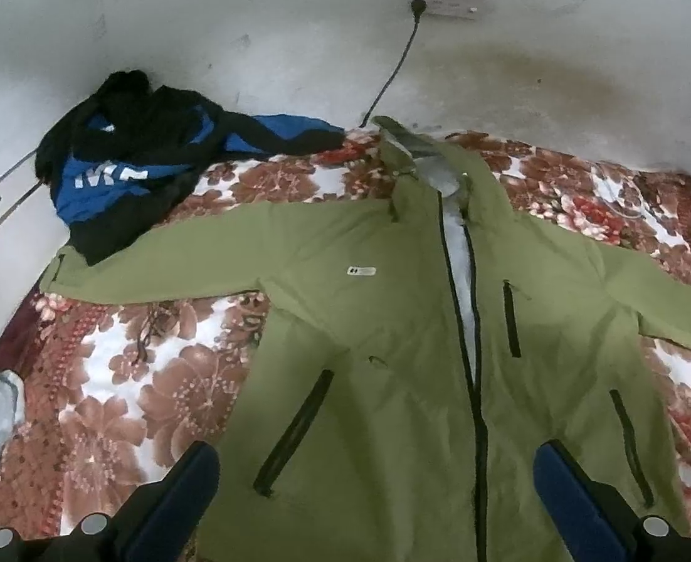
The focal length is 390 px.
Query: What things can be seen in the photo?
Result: A green jacket, a black and blue garment, a floral cloth, a wall with a black plug and cord, and two gripper fingers.
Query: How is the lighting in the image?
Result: Rather dim and uneven
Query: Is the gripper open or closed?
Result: Open
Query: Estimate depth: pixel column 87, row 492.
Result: Relative to the camera, pixel column 87, row 492 sits at a depth of 0.37m.
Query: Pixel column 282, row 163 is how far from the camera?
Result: The camera sees pixel column 282, row 163 at a depth of 0.93m.
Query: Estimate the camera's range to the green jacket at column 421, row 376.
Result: Looking through the camera, the green jacket at column 421, row 376 is about 0.51m away.
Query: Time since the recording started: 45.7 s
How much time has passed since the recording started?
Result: 45.7 s
